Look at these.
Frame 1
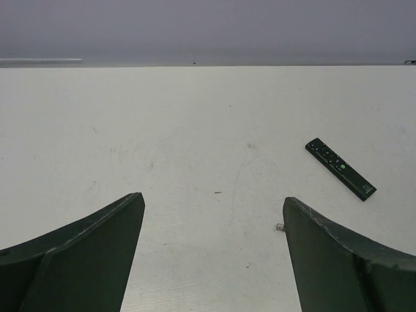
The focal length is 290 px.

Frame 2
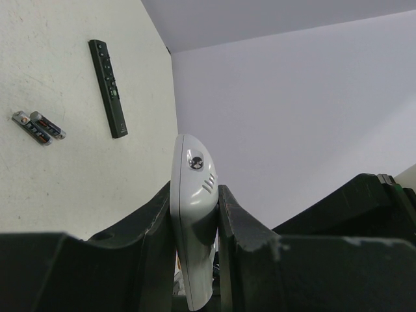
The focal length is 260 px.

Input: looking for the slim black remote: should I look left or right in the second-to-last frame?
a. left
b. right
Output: b.
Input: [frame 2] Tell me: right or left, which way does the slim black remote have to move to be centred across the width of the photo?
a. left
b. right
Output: b.
